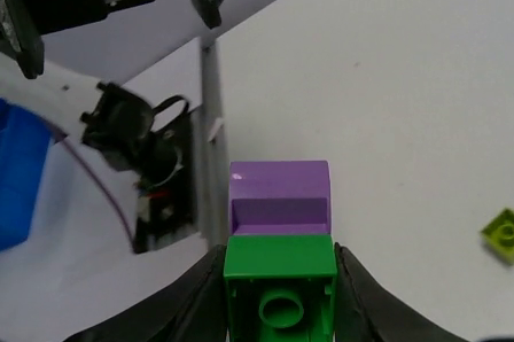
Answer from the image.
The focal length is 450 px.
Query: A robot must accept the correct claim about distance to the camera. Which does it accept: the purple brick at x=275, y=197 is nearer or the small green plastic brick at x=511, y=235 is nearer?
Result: the purple brick is nearer
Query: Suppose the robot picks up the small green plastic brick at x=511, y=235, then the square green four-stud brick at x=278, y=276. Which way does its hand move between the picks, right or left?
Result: left
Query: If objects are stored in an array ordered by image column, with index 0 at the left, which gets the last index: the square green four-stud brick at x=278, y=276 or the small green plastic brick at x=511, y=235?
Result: the small green plastic brick
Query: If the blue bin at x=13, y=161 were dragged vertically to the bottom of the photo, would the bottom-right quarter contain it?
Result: no
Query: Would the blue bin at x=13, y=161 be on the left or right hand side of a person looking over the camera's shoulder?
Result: left
